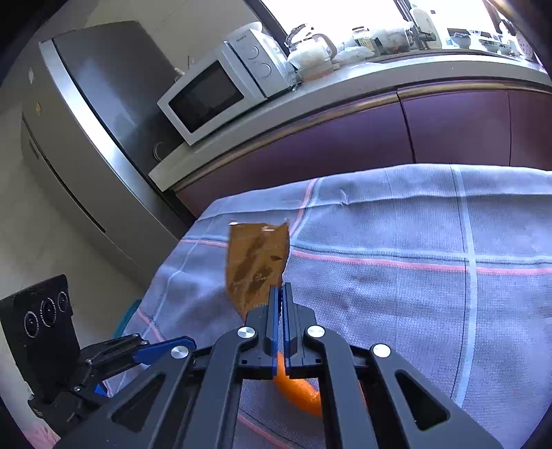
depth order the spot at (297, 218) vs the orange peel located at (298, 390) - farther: The spot at (297, 218).
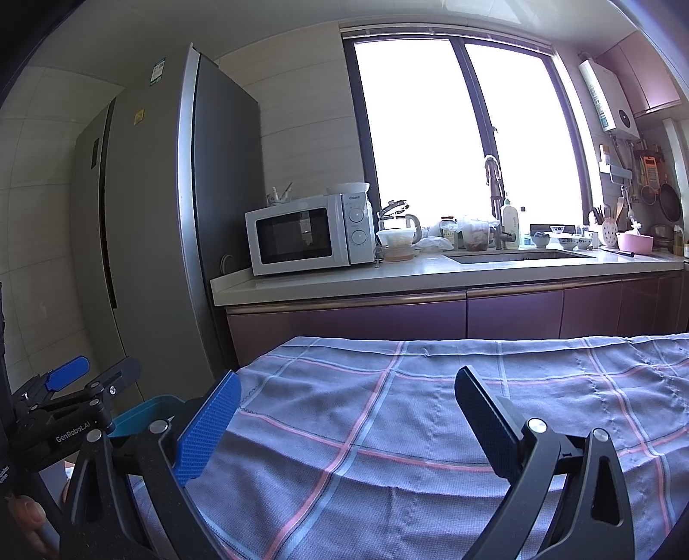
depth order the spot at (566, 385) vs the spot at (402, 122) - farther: The spot at (402, 122).
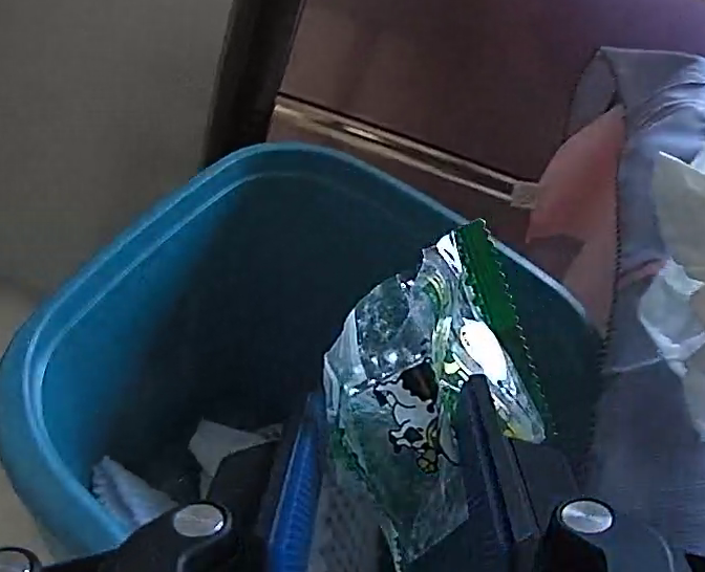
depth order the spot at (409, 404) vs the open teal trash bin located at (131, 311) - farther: The open teal trash bin located at (131, 311).
